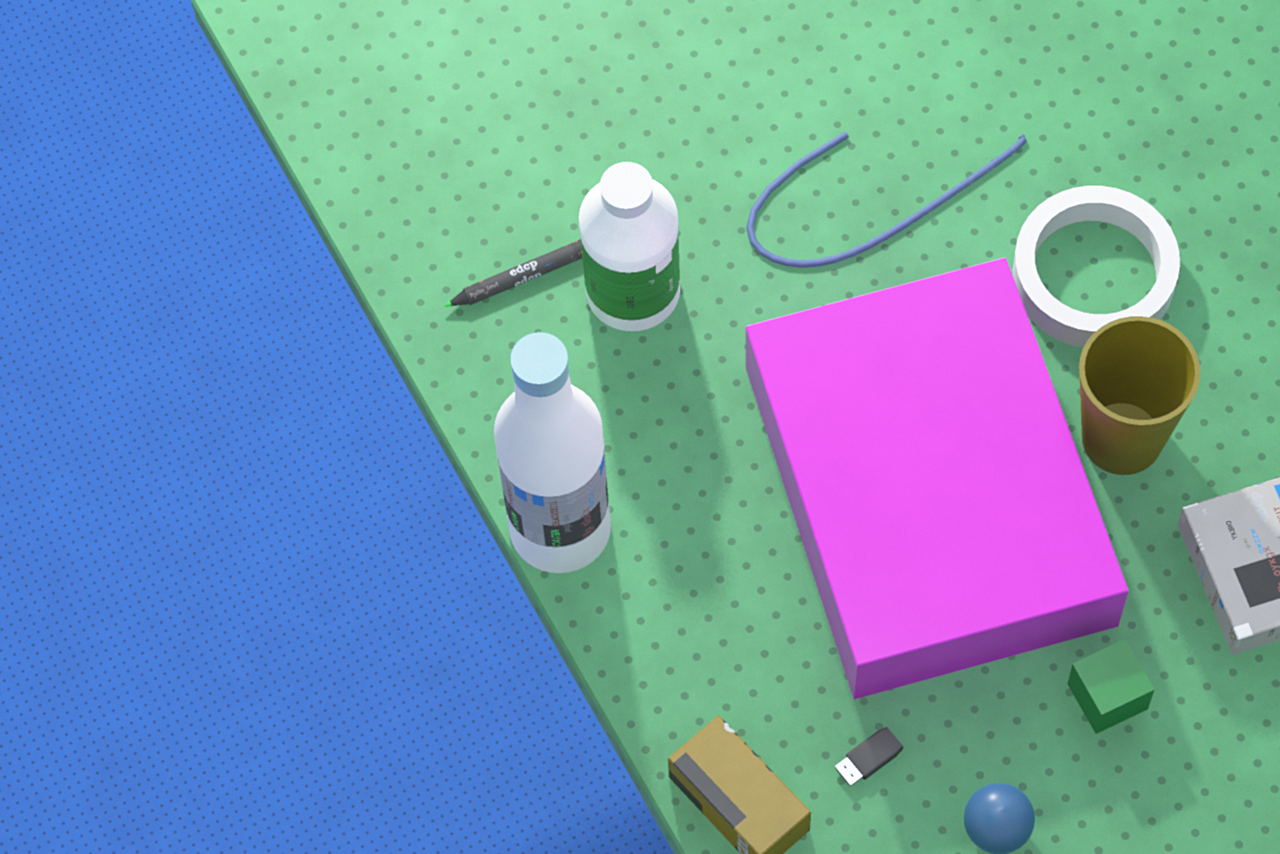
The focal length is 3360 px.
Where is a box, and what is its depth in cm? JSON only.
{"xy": [933, 478], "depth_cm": 192.6}
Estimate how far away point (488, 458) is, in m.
2.002
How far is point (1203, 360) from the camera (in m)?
2.016
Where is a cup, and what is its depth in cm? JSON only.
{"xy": [1136, 387], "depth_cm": 198.3}
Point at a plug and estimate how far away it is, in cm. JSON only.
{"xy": [869, 756], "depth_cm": 191.2}
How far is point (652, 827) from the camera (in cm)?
270.0
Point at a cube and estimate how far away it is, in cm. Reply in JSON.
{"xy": [1110, 686], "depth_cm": 189.7}
